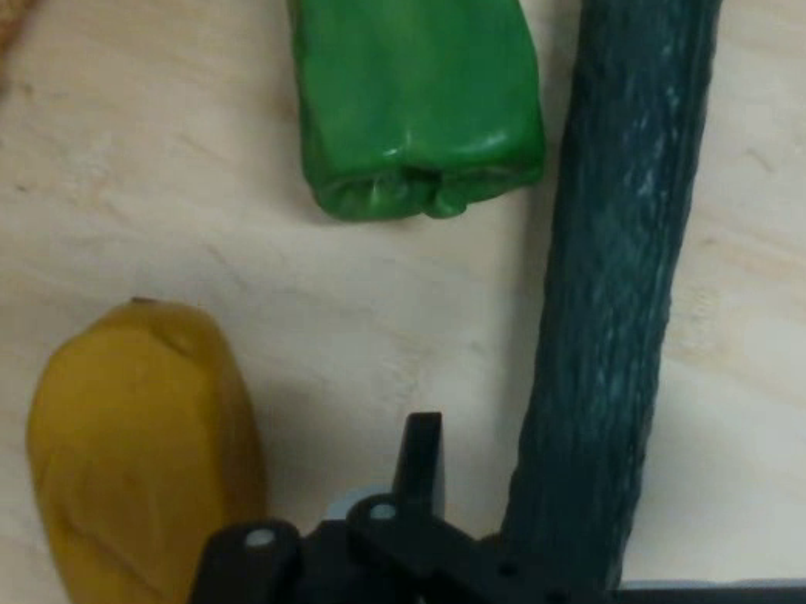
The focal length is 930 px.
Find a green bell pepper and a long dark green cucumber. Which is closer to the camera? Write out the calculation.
Green bell pepper: at (417, 68), depth: about 22.2 cm
Long dark green cucumber: at (650, 10), depth: about 25.0 cm
Comparison: 22.2 < 25.0
Answer: green bell pepper
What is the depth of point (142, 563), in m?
0.22
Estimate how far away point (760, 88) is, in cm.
28.6
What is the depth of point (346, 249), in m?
0.28
